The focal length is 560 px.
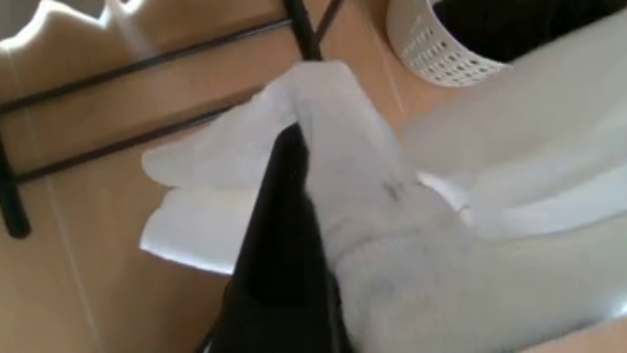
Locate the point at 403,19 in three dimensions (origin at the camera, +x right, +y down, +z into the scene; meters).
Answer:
(0.193, -0.338, 1.205)

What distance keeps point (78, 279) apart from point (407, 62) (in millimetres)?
891

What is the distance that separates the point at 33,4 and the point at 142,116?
332 millimetres

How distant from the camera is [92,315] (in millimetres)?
1199

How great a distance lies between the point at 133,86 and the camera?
126.9 cm

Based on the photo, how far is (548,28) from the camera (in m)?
1.03

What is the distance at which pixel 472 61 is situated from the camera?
3.527ft

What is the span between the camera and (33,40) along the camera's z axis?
1244 mm

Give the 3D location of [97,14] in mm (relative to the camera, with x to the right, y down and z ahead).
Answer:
(-495, -372, 1253)

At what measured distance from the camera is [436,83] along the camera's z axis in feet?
4.45

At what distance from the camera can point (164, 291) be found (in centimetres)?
123.1

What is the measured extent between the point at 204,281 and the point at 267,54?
21.54 inches

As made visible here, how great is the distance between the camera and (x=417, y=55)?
49.43 inches

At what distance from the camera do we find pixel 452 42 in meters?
1.07

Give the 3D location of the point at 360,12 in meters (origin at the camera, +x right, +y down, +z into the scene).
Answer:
(0.115, -0.403, 1.374)
